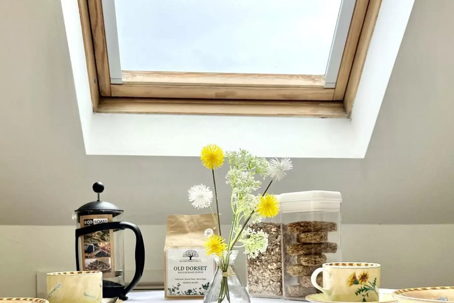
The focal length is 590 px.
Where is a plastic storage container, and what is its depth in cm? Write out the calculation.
Pixel: (307, 237)
Edge pixels: (295, 298), (317, 191)
Size in pixels = √((317 - 295)² + (298 - 191)²) = 109 px
Actual size ≈ 19.9 cm
Distance = focal length × actual size / size in pixels = 590 × 19.9 / 109 = 107.7 cm
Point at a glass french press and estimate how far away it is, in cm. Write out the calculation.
Pixel: (106, 244)
Edge pixels: (94, 183), (123, 298)
Size in pixels = √((123 - 94)² + (298 - 183)²) = 119 px
Actual size ≈ 22.4 cm
Distance = focal length × actual size / size in pixels = 590 × 22.4 / 119 = 111.1 cm
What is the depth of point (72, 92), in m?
1.282
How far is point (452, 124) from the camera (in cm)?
140.5
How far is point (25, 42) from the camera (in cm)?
119.2
